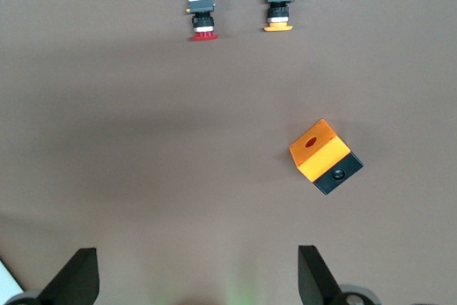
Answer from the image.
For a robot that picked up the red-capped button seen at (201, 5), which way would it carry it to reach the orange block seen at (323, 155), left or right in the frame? right
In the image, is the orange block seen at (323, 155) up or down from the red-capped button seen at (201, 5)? down
